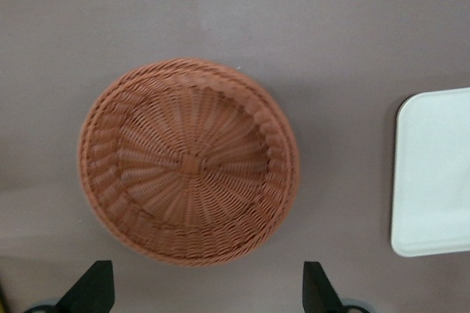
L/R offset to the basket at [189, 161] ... left by 0.051 m
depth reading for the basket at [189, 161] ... 0.462 m
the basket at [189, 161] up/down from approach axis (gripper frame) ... up by 0.004 m
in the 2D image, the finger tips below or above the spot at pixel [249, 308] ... above
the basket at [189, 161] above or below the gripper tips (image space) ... above
